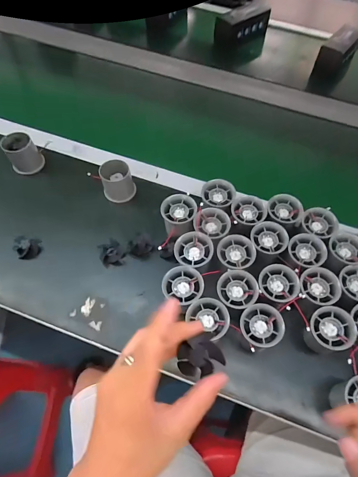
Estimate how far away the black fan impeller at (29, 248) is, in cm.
47.1
